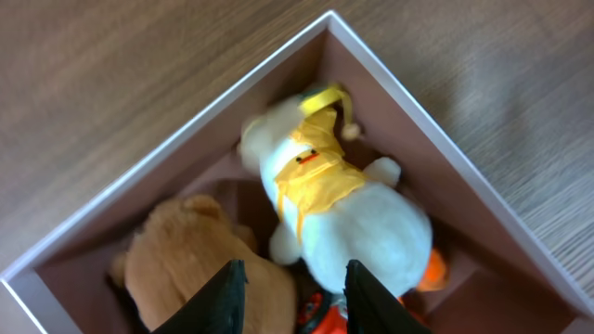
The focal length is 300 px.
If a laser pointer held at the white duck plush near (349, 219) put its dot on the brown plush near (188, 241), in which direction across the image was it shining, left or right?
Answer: left
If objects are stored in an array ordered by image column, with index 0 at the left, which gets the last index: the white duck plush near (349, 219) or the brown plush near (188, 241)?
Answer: the white duck plush
